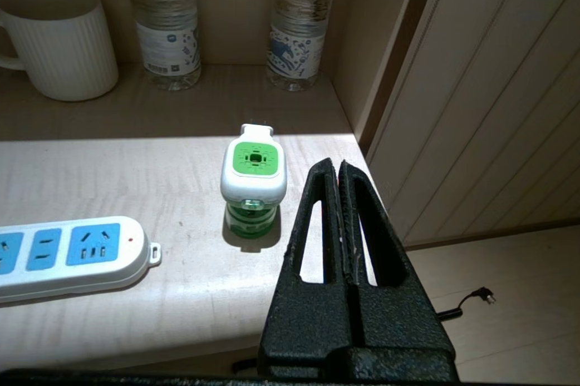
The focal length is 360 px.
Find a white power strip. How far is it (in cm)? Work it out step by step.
Location: (47, 258)
Edges: (48, 222), (56, 295)
Apparent size = √((56 - 48)² + (295 - 222)²) = 73 px
Actual size ≈ 5.7 cm
Distance = focal length × actual size / apparent size = 360 × 5.7 / 73 = 28.1 cm
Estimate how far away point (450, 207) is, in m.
1.117
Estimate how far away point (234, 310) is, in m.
0.300
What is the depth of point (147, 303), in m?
0.286
